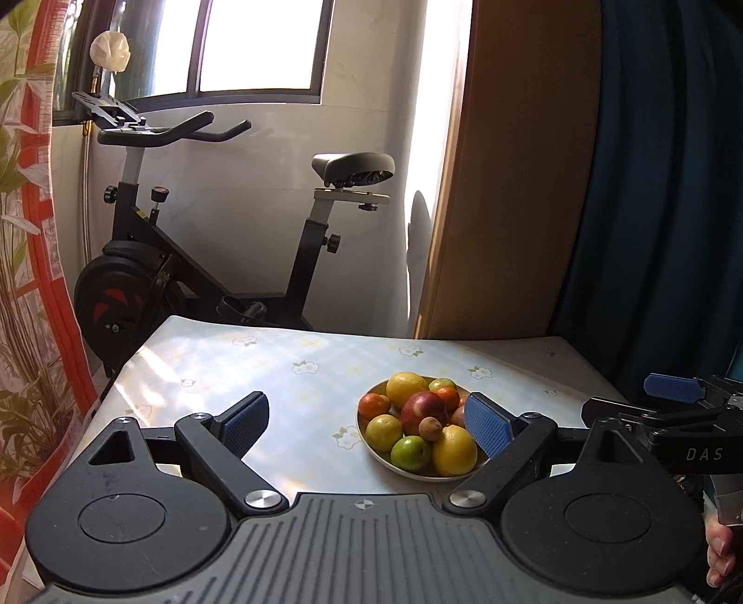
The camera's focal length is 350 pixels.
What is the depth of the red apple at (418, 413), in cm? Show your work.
Real span ≈ 5.8 cm
Edge pixels: (401, 421), (445, 403)
Span in pixels = √((445 − 401)² + (421 − 403)²) = 48 px
Depth = focal length × real span ÷ span in pixels = 350 × 5.8 ÷ 48 = 42.3 cm
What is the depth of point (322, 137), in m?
1.04
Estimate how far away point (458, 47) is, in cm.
50.1
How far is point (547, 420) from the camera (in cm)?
9.4
